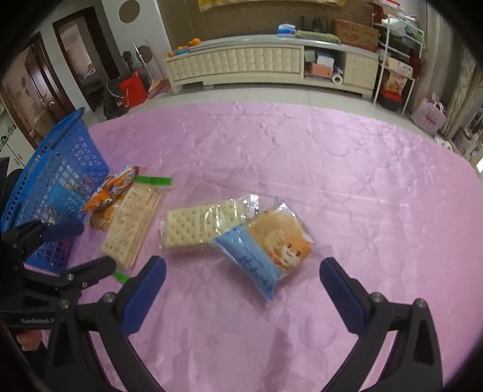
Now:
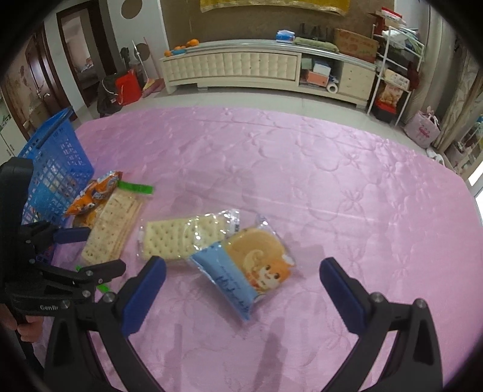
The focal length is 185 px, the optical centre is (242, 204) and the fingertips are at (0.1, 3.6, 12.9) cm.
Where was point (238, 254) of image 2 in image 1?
[260, 235]
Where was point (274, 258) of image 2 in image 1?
[295, 237]
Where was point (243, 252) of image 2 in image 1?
[264, 233]
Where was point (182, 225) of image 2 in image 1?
[203, 212]
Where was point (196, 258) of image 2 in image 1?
[219, 241]
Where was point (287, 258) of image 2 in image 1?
[306, 237]
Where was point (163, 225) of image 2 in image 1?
[184, 212]
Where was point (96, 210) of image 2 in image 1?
[114, 205]
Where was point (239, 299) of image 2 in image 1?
[262, 278]
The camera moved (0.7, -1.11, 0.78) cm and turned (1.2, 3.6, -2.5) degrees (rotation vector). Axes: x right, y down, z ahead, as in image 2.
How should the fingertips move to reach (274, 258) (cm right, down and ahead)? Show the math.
Same point in image 1: (295, 237)
Lens distortion: small
Without the rotation = (295, 237) rotated by (-1.2, -3.6, 2.5) degrees = (281, 242)
Disparity in y = 242 - 258 = -16 px
Pixels from centre = 242 - 204 = 38 px
Depth = (focal length · move down - pixels from centre · move ahead) / disparity = (185 · (-1.11) - 38 · 0.78) / (-16) = (-205.35 - 29.64) / (-16) = -234.99 / (-16) = 14.7 cm
Right of the camera ≈ 2.6 cm
Down from the camera ≈ 4.5 cm
Offset = (right, down, depth) - fingertips = (2.6, 4.5, 14.7) - (0.1, 3.6, 12.9) = (2.5, 0.9, 1.8) cm
Between the fingers? no
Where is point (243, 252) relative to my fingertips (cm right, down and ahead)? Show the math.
Same point in image 1: (264, 233)
Lens distortion: too large to triangulate
Estimated depth ≈ 14.2 cm
Right of the camera = (x - centre x) · depth / focal length = (243 - 242) · 14.2 / 185 = 0.1 cm
Down from the camera = (y - centre y) · depth / focal length = (252 - 204) · 14.2 / 185 = 3.7 cm
Offset = (right, down, depth) - fingertips = (0.1, 3.7, 14.2) - (0.1, 3.6, 12.9) = (0.0, 0.1, 1.3) cm
Between the fingers? maybe
